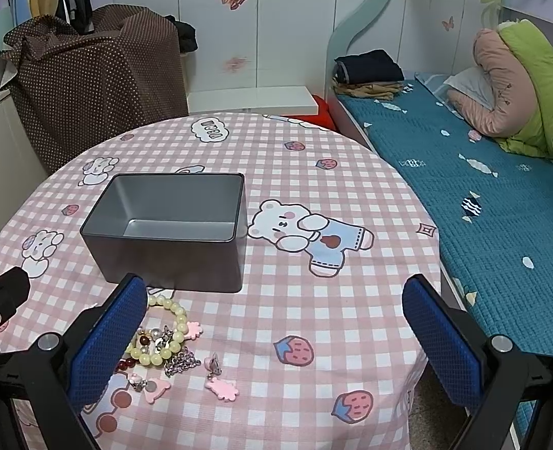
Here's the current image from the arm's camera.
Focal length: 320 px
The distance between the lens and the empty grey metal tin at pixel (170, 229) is 34.1 cm.
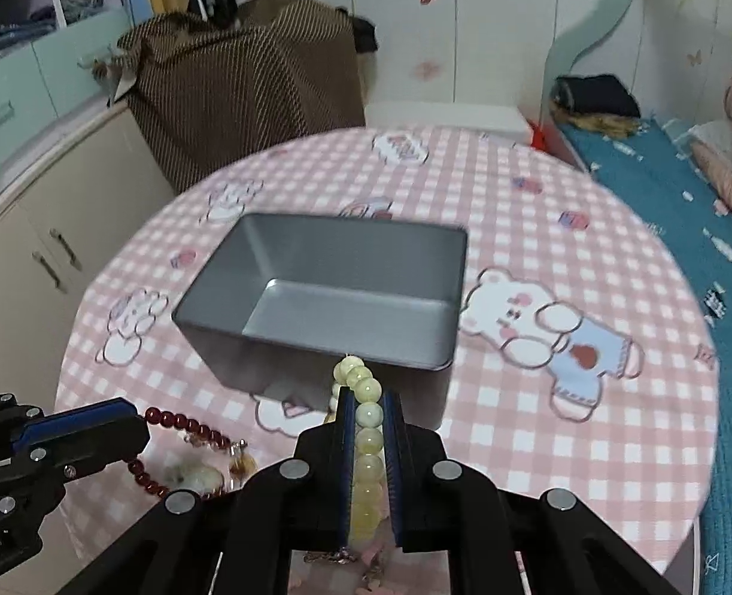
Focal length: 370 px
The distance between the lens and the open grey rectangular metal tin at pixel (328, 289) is 26.6 cm.
